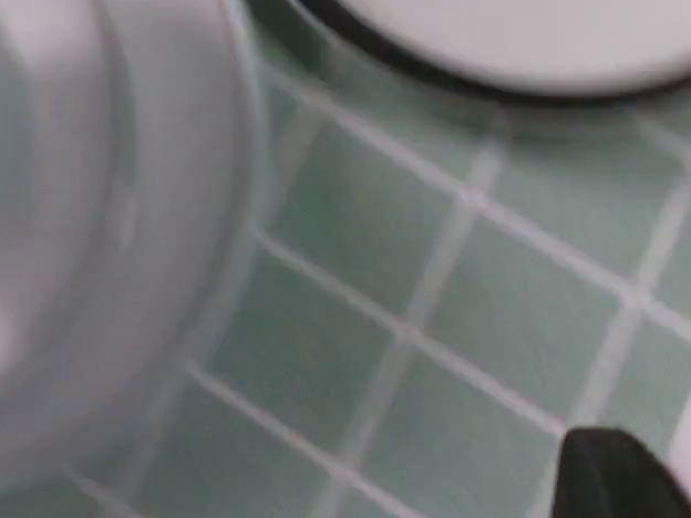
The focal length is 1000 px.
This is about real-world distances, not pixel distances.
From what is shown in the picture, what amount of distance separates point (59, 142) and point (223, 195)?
4.5 cm

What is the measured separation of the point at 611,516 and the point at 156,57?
0.190m

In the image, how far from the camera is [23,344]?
0.811 ft

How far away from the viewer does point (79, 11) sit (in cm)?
26.0

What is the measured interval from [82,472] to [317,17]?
0.134 m

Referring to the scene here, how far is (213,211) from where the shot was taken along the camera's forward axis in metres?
0.250

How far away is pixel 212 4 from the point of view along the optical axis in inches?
9.66

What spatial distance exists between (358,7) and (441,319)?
0.271 feet

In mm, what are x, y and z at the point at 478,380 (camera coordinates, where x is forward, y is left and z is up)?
(263, -34, -31)

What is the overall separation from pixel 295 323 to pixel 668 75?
112 millimetres

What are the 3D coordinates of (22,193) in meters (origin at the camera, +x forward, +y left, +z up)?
(0.249, 0.081, 0.017)

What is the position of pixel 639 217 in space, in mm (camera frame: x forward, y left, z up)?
(265, -76, 11)

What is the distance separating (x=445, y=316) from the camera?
0.866 ft

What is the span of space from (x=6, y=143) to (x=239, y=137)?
0.191 ft

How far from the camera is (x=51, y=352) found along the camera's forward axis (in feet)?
0.808

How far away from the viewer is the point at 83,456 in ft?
0.856

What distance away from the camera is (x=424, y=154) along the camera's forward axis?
0.873 ft

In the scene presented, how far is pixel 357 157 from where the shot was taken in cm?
26.6
